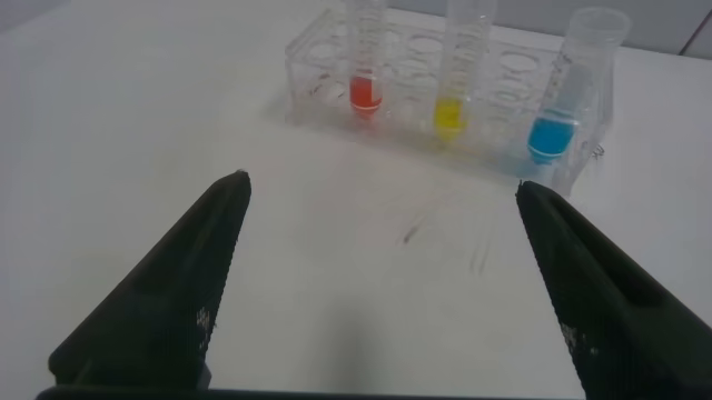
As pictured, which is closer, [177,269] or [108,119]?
[177,269]

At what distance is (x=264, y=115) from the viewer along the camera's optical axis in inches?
14.30

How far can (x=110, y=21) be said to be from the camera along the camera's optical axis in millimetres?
523

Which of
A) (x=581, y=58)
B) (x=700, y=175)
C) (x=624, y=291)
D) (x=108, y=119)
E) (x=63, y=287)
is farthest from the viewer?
(x=108, y=119)

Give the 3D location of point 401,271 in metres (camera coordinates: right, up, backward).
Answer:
(0.032, -0.046, -0.246)

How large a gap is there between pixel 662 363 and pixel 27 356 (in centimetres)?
30.7

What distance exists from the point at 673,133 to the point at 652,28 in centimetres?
14.9

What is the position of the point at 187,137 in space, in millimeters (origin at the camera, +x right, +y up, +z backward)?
(-161, 65, -348)

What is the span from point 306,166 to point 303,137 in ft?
0.122

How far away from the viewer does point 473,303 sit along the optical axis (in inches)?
9.04

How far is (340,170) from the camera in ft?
1.007

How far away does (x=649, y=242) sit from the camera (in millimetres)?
251

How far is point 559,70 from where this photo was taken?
224mm

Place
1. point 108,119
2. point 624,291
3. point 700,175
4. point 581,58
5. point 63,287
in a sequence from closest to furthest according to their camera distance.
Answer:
point 624,291
point 581,58
point 63,287
point 700,175
point 108,119

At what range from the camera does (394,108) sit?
317 millimetres

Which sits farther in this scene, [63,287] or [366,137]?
[366,137]

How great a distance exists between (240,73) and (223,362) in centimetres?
32.1

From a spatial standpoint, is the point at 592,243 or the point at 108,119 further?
the point at 108,119

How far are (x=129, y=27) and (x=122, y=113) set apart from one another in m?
0.217

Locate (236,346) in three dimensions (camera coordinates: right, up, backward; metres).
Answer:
(-0.072, -0.087, -0.221)

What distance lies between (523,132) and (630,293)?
230 millimetres

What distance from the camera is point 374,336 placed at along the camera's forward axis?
0.220 metres

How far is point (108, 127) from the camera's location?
36.7 cm
